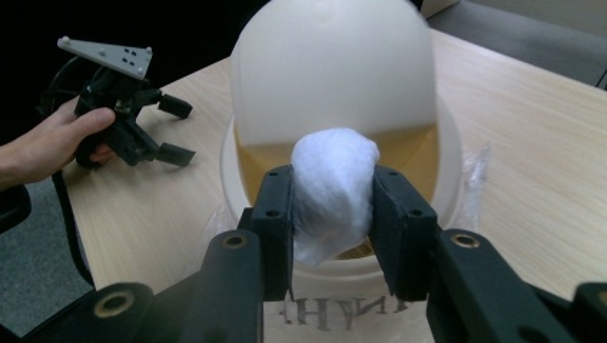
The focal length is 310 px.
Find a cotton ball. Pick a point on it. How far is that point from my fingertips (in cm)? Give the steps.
Where the fingertips would meet: pixel (327, 195), depth ≈ 11.2 cm
Cotton ball: pixel (335, 153), depth ≈ 10.2 cm
Ahead = object depth - fingertip depth = 10.2 - 11.2 = -1.0 cm
Right of the fingertips ≈ 0.2 cm
Down from the fingertips ≈ -1.4 cm
Straight-line distance = √(ahead² + right² + down²) = √((-1.0)² + 0.2² + (-1.4)²) = 1.7 cm
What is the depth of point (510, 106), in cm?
39.6
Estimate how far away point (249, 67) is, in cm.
14.2
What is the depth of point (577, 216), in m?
0.29
